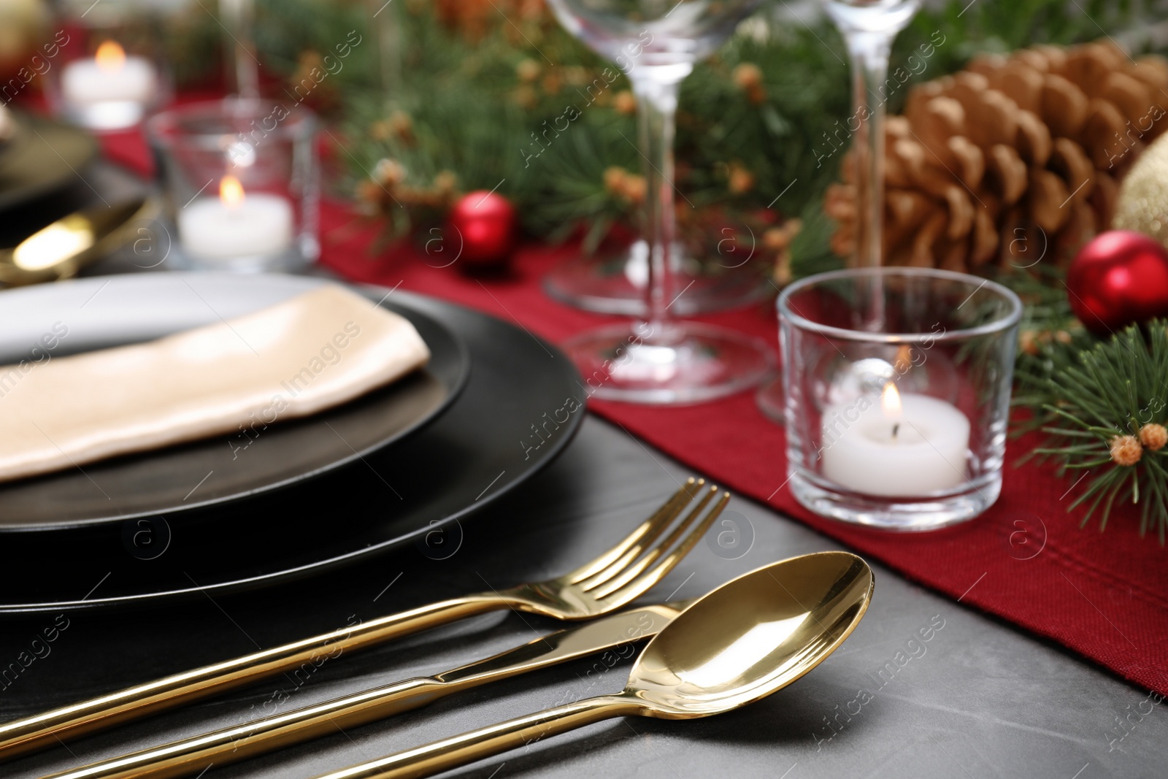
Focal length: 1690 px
Query: Which is the more faraway one, the wine glass base located at 632,278 or the glass candle holder located at 897,393?
Result: the wine glass base
Query: The spot at 115,483 is how far from the camera? A rough figure will do.
Result: around 39 cm
Query: Compute the depth of the spoon bowl located at 750,636 in camera coordinates. A rough figure will do.
Result: around 36 cm
Query: Along the viewing direction, how far away is the wine glass stem located at 870,161? A rough figure will do.
Result: around 49 cm
Query: Please tell me the depth of the red ornament ball located at 484,228 as seen from the camera. A rough figure will do.
Result: around 60 cm
Query: How far off is the white pillar candle located at 895,445 from whoever took this picture? A rough figure will do.
Result: around 41 cm
Query: Guess how far the spot at 772,612 is from the lens. A rough figure will do.
Result: around 37 cm
Query: Distance between the wine glass base located at 632,278 and the white pillar candle located at 895,445 please
A rough figure will do.
Result: around 21 cm
